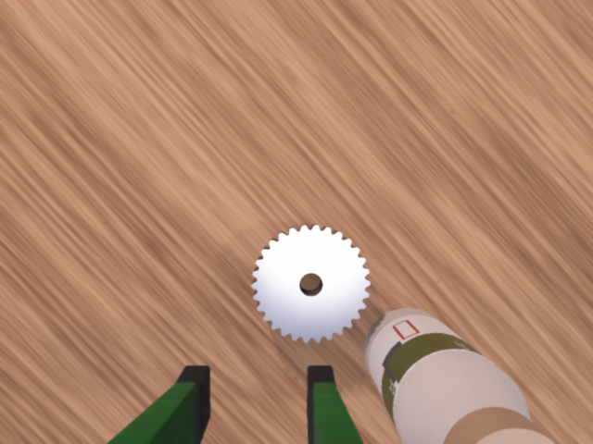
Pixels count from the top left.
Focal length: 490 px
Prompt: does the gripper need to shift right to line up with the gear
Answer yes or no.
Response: yes

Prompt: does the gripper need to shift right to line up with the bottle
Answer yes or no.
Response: yes

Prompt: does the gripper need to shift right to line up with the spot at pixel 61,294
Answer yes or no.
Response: no

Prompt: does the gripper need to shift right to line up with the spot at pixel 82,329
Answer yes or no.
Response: no

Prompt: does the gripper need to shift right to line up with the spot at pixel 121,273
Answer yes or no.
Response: no

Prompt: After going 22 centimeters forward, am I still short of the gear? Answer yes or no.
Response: no

